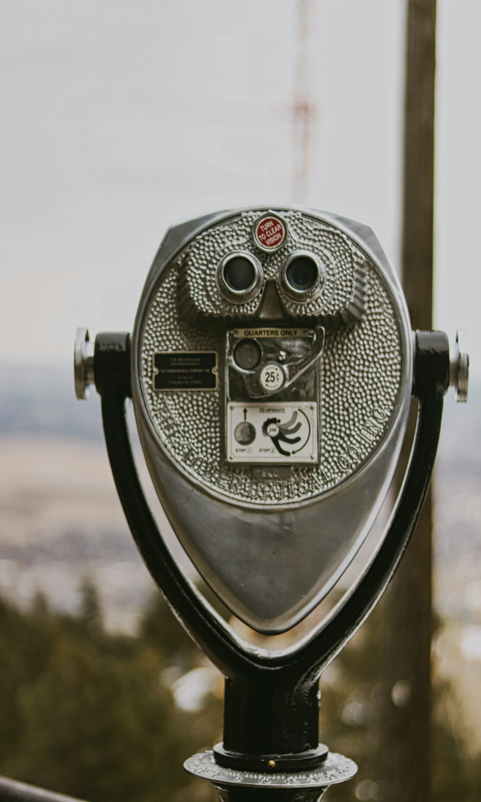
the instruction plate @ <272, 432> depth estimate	1.50 m
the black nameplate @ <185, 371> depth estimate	1.52 m
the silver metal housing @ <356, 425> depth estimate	1.51 m
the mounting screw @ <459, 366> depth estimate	1.54 m
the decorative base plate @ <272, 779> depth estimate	1.47 m
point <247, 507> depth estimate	1.49 m
